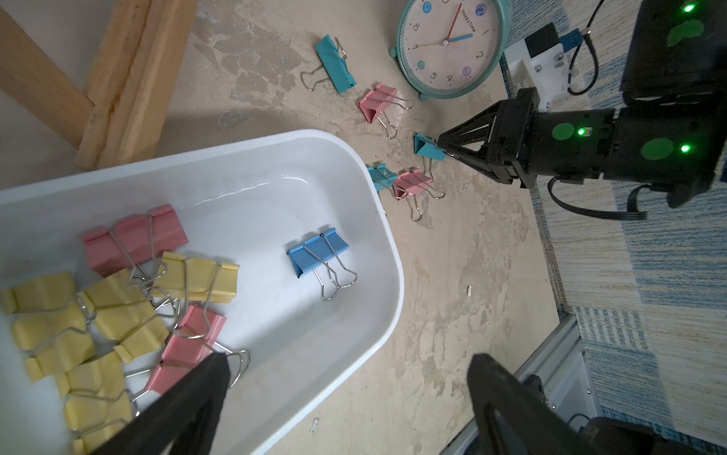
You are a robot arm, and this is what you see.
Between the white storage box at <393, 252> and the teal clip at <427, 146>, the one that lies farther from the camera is the teal clip.
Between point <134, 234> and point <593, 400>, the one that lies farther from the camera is point <593, 400>.
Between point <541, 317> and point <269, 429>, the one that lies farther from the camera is point <541, 317>.
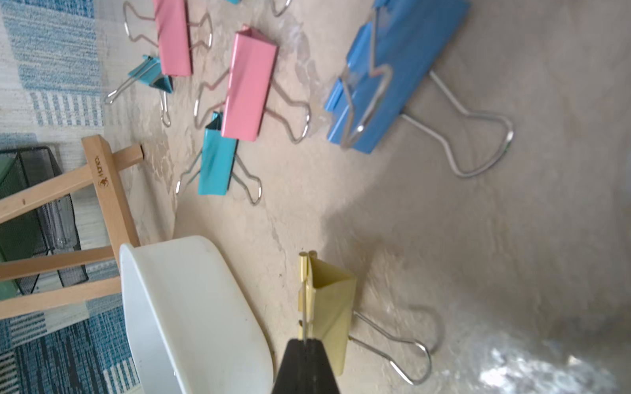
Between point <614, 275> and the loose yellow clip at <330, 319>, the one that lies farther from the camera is the loose yellow clip at <330, 319>.
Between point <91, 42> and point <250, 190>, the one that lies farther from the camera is point <91, 42>.
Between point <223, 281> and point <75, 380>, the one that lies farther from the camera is point <75, 380>.
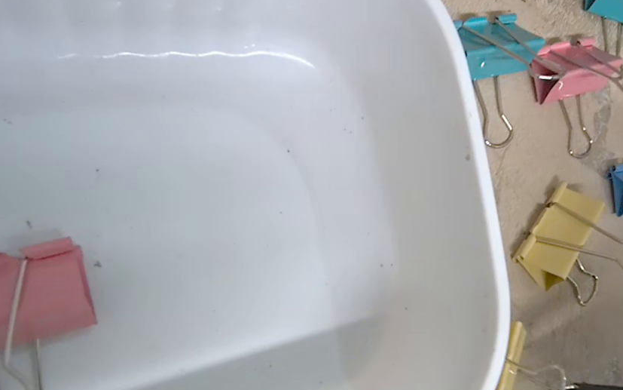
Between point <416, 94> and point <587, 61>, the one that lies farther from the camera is point <587, 61>.
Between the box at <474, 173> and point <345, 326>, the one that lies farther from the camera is point <345, 326>.
